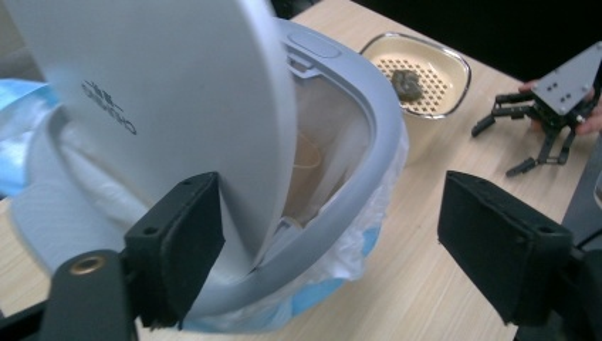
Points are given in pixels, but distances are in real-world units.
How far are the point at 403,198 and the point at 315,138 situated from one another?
0.246 m

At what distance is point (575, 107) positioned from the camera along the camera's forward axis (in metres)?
0.397

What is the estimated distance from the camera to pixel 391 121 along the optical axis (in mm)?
194

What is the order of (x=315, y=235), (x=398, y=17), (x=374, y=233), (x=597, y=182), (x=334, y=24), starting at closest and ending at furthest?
(x=315, y=235)
(x=374, y=233)
(x=334, y=24)
(x=398, y=17)
(x=597, y=182)

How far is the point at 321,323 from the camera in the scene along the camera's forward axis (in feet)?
1.162

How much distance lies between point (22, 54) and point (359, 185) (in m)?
2.044

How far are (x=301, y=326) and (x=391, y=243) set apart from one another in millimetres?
154

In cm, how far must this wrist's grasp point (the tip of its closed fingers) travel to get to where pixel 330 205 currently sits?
4.9

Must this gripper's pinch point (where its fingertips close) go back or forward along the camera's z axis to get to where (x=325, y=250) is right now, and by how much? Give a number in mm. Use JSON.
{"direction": "forward", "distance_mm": 40}

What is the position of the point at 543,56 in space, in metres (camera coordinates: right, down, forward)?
(0.542, -0.257, 0.685)

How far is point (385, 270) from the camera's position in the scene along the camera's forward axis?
389mm

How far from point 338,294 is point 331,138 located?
0.221m

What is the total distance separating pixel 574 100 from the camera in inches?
15.19

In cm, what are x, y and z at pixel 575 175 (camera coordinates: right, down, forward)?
(42.6, 0.7, 47.4)

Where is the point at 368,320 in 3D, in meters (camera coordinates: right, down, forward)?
(0.078, 0.174, 0.357)

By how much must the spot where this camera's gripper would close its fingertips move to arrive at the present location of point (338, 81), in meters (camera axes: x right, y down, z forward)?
(0.016, -0.068, 0.096)

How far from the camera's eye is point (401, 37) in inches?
17.25

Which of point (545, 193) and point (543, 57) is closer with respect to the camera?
point (545, 193)

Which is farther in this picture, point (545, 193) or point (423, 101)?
point (545, 193)

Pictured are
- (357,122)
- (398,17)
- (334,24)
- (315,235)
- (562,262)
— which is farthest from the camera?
(398,17)

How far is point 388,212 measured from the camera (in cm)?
43.1

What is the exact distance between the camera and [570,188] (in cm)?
46.1

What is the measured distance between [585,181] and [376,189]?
1.049m

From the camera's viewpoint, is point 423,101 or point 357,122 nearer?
point 357,122

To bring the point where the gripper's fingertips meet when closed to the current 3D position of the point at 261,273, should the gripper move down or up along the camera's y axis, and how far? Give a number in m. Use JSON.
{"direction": "down", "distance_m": 0.040}

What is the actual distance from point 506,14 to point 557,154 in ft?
1.254

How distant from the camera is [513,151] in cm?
49.7
